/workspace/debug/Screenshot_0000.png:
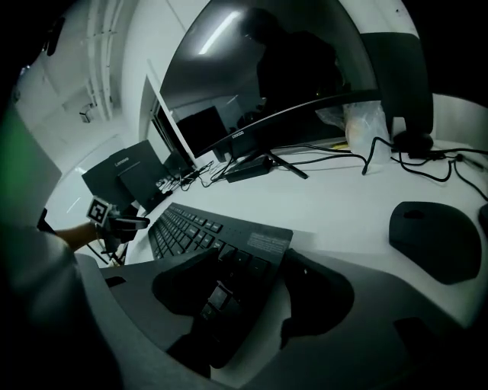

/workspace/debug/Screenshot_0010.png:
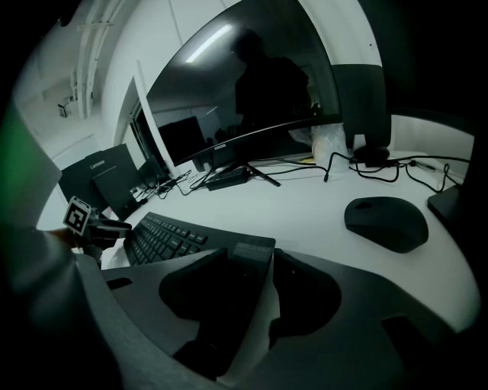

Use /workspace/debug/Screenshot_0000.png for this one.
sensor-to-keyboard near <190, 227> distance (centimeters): 14.6
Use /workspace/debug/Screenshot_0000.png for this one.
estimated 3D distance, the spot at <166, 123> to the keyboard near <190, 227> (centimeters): 176.1
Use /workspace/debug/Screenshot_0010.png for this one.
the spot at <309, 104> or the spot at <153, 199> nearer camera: spot at <309, 104>
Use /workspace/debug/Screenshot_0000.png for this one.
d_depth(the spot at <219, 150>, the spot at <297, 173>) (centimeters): 30.8
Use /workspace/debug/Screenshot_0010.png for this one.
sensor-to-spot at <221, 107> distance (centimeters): 25.1
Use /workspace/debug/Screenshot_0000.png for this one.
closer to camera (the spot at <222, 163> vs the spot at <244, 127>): spot at <244, 127>
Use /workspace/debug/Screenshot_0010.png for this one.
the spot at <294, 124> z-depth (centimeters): 21.2
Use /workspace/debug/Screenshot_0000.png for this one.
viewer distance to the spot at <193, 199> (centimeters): 37.9
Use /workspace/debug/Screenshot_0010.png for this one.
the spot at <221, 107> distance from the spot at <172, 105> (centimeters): 22.0
